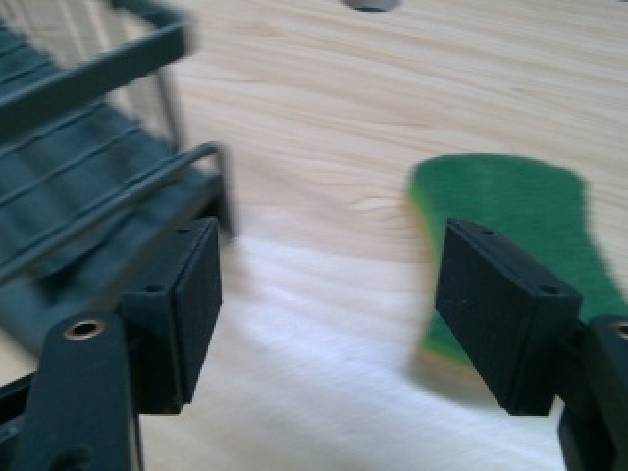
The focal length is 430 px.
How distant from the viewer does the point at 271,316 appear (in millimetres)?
177

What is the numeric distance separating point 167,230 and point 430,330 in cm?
10.2

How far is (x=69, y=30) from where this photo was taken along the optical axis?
0.325 meters

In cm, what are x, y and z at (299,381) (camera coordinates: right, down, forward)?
(-0.6, 5.5, 16.1)

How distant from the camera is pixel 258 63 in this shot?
0.298 metres

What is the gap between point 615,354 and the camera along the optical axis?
6.4 cm

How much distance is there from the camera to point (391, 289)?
0.613 feet

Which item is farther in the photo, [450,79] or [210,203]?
[450,79]

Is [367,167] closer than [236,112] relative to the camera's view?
Yes

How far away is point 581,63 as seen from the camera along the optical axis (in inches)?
12.15

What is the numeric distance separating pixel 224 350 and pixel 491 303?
113mm

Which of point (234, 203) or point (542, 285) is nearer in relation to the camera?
point (542, 285)

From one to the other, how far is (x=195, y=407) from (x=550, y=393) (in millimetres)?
120

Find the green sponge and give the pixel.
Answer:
(509, 226)

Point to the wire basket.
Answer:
(28, 148)

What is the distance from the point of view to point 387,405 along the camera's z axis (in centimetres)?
15.7

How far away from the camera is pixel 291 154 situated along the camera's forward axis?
0.239 m

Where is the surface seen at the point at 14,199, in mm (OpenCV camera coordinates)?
(-124, -15, 170)

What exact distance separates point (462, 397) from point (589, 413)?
9.9cm
